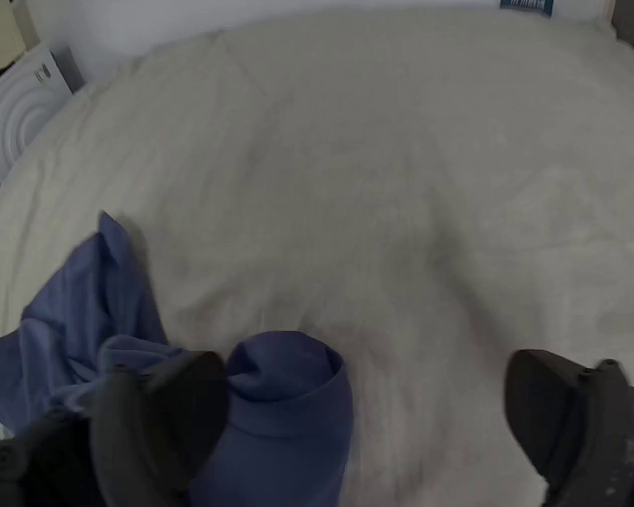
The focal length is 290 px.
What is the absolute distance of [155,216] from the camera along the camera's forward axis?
0.804 feet

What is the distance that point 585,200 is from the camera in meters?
0.147

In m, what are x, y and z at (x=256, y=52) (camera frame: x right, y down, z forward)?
(-0.128, -0.361, 0.437)

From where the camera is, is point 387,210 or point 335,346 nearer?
point 335,346

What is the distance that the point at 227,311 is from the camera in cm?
18.1

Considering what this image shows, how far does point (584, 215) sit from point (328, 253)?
19.0 centimetres

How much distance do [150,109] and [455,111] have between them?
1.528 feet

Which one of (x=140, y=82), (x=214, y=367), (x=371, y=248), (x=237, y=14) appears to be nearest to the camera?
(x=214, y=367)

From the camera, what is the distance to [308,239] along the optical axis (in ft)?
0.636

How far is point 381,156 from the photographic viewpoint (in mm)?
218

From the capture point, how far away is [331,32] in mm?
433

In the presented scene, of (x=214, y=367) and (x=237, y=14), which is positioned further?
(x=237, y=14)

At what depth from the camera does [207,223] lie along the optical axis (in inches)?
8.82

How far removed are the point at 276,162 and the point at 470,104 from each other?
20.2 cm

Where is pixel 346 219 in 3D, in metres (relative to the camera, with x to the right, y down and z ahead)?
(0.020, -0.023, 0.194)

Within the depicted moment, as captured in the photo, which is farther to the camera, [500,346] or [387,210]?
[387,210]

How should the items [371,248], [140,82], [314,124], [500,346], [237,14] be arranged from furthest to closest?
[237,14]
[140,82]
[314,124]
[371,248]
[500,346]

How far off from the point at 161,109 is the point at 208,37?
0.479 m

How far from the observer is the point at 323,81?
1.015 ft

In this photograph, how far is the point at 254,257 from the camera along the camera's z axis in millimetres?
197

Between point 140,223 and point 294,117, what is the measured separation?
0.187m

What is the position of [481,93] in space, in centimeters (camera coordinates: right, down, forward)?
(17.2, -17.0, 23.7)

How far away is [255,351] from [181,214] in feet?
0.509
